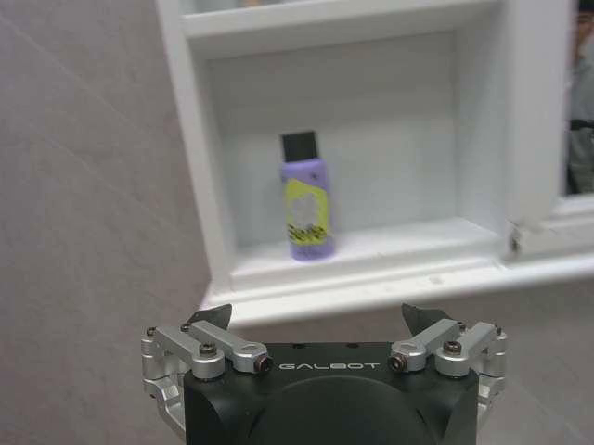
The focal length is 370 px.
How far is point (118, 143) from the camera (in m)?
0.403
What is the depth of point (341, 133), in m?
0.411
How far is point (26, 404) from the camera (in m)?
0.480
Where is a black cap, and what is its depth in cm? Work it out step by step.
Pixel: (300, 146)
Edges: (283, 149), (316, 144)
Span in pixels = sqrt((316 - 283)^2 + (149 - 144)^2) = 33 px
Physical span: about 3.1 cm
Depth = focal length * physical span / span in pixels = 370 * 3.1 / 33 = 34.8 cm
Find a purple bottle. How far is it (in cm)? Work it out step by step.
Pixel: (303, 169)
Edges: (300, 132), (313, 260)
Span in pixels = sqrt((313 - 300)^2 + (260 - 132)^2) = 129 px
Physical span: about 11.8 cm
Depth = focal length * physical span / span in pixels = 370 * 11.8 / 129 = 33.8 cm
